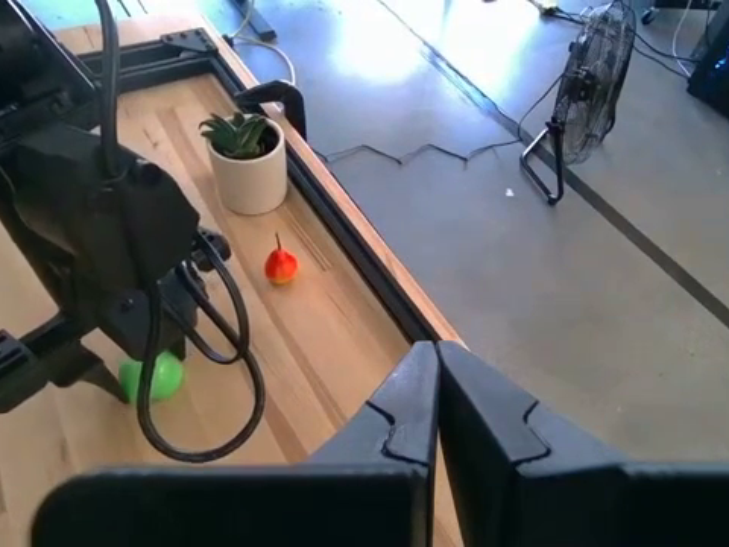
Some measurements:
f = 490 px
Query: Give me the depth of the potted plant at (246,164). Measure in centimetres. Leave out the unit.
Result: 47.7
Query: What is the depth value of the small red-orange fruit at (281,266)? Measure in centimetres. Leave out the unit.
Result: 46.6
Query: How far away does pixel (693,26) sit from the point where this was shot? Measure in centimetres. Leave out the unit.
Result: 279.2
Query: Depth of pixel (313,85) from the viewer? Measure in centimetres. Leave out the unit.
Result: 220.2
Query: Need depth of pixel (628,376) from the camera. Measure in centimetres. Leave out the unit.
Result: 141.0
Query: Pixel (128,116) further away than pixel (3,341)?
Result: yep
